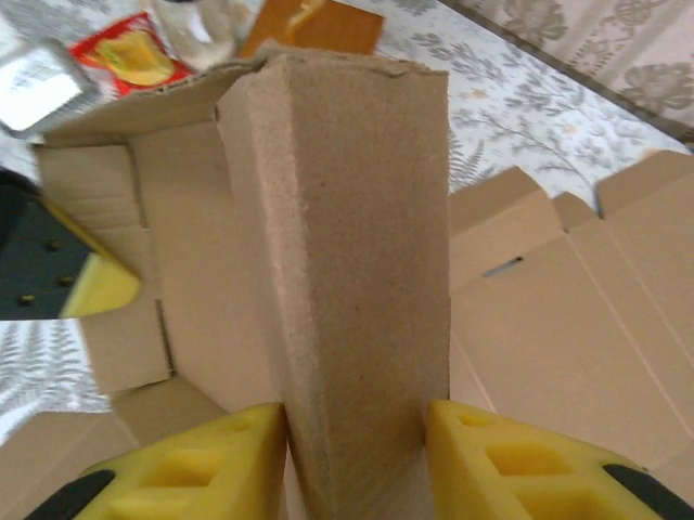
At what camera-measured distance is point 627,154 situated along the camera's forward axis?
1.393ft

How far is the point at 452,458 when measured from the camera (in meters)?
0.07

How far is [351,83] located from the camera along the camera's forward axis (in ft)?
0.22

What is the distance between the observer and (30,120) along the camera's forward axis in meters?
0.18

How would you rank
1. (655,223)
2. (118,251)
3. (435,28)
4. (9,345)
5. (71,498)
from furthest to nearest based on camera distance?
1. (435,28)
2. (655,223)
3. (9,345)
4. (118,251)
5. (71,498)

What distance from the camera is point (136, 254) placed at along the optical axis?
226 mm

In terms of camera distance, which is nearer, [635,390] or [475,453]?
[475,453]

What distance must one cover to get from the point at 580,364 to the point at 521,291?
0.08 metres

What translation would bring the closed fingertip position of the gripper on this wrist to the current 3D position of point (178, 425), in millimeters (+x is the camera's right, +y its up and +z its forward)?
(-87, -47, 117)

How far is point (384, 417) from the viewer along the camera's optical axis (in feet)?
0.29

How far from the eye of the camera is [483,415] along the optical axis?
81mm

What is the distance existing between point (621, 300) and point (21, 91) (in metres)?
0.46

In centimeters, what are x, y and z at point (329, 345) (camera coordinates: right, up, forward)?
(-0.4, -1.5, 7.4)

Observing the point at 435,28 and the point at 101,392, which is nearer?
the point at 101,392

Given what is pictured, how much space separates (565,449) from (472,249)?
313 mm

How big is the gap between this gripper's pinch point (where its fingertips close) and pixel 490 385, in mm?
300

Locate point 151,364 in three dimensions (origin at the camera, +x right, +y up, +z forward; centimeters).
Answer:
(-11.5, -6.1, 24.3)

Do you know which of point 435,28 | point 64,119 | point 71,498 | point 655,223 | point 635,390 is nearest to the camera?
point 71,498

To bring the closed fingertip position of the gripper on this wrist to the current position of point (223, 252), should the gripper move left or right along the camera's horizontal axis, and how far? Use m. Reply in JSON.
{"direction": "left", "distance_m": 0.054}

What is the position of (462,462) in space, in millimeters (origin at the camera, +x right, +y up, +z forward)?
(18, -32, 66)

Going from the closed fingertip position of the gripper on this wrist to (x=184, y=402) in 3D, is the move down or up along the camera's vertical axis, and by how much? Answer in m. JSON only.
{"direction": "down", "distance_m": 0.041}

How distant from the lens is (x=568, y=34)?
16.62 inches

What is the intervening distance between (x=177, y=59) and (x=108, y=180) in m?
0.24

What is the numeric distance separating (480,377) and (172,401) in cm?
24.7

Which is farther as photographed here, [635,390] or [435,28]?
[435,28]

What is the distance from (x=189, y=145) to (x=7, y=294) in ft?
0.35

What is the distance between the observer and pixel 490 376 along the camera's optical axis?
1.186 ft
